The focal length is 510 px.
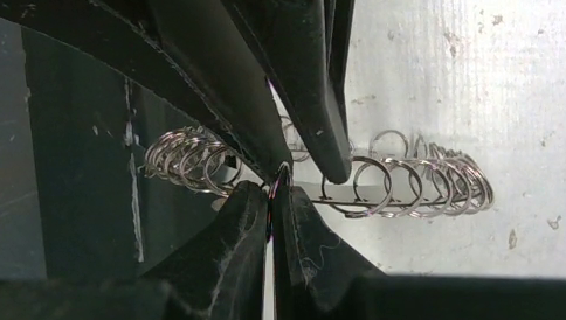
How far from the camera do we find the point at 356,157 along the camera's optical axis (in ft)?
0.953

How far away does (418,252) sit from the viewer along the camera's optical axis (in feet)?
0.977

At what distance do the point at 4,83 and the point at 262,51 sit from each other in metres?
0.285

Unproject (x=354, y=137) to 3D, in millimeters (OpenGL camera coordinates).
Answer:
(41, 13, -294)

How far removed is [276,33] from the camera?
105mm

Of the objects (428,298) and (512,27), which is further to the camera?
(512,27)

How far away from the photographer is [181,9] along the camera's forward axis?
0.112 metres

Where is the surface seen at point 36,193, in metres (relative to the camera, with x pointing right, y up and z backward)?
(-0.164, -0.022, -0.337)

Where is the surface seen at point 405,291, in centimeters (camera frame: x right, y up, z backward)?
(0.8, -0.9, -3.4)

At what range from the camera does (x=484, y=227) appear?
0.947 feet

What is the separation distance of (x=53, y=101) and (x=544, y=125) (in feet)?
0.969

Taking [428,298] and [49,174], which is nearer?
[428,298]

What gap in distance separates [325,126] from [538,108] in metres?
0.190

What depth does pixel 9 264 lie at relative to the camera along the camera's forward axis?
1.147ft

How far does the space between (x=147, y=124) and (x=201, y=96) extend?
20.3cm

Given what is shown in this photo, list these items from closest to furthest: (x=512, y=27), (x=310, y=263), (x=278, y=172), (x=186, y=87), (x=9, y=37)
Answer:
(x=310, y=263) < (x=186, y=87) < (x=278, y=172) < (x=512, y=27) < (x=9, y=37)

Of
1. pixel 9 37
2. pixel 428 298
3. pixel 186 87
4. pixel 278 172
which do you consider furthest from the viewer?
pixel 9 37

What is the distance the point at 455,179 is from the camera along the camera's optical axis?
0.286m

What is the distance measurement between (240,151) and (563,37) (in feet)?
0.696

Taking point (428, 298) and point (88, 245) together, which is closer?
point (428, 298)

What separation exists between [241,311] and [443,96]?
227mm

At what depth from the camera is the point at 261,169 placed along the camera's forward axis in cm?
14.8

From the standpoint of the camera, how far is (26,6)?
0.091 m
